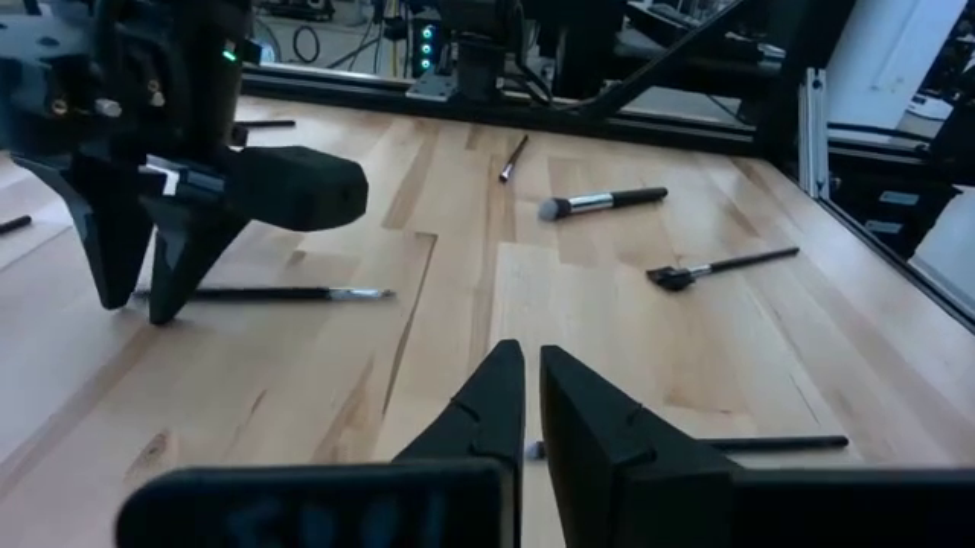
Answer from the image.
Tell me if the gripper is on the right or left side of the dark handle at column 637, row 197 as shown in the photo. Left
If the robot moves its gripper to the left, does the gripper head toward the silver ferrule at column 590, row 203? Yes or no? No
